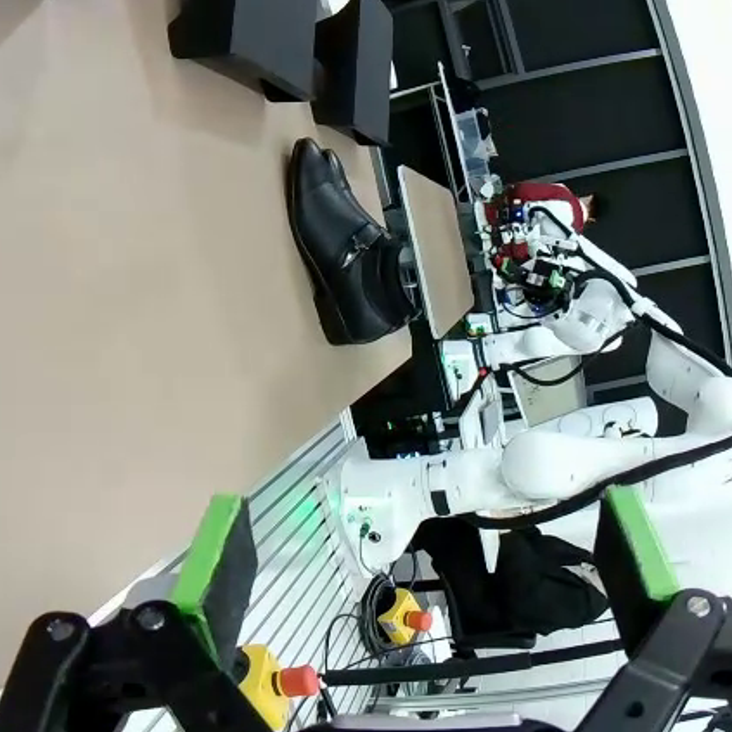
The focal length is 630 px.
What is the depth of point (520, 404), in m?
3.334
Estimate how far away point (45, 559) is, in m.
0.285
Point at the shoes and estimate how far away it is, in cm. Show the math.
Pixel: (341, 244)
Edge pixels: (315, 141), (378, 337)
Apparent size = √((378 - 315)² + (337 - 141)²) = 206 px
Real size ≈ 26.5 cm
Distance from the camera = focal length · real size / apparent size = 630 · 26.5 / 206 = 81.0 cm
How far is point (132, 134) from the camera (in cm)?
44.7
